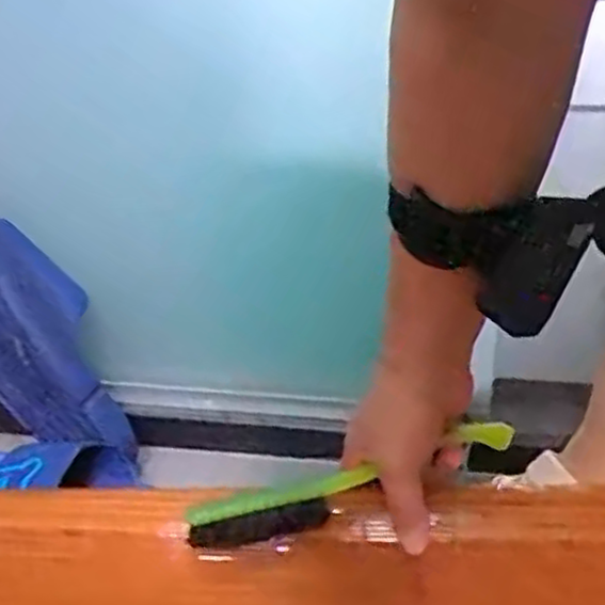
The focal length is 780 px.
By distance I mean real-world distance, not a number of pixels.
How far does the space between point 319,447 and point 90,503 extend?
26.4 cm

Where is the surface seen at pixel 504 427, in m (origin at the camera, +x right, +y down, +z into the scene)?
(0.126, 0.078, 0.492)

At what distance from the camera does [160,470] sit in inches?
27.32

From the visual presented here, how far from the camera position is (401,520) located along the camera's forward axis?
0.47 meters

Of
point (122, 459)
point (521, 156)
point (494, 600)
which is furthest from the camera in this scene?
point (122, 459)

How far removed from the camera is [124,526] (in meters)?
0.49

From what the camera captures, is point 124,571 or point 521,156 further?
point 124,571

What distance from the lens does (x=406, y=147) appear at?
15.27 inches

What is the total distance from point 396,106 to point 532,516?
26.8cm

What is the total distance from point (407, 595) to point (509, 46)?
1.052 ft

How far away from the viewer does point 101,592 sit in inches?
18.74

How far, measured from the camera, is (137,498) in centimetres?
49.9

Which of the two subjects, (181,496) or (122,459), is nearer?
(181,496)

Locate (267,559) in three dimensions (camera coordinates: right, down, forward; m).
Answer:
(-0.022, 0.162, 0.493)

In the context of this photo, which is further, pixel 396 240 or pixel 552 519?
pixel 552 519

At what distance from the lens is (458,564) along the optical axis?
478 mm

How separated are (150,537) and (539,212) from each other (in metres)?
0.30

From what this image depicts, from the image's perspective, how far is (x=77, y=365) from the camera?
25.92 inches

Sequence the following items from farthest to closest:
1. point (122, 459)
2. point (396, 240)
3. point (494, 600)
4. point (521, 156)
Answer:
point (122, 459) → point (494, 600) → point (396, 240) → point (521, 156)

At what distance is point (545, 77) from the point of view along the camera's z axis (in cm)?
36.9

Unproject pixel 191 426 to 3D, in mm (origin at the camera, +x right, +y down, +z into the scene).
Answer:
(-100, 111, 701)

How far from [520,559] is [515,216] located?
8.57 inches

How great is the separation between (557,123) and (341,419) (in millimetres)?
402
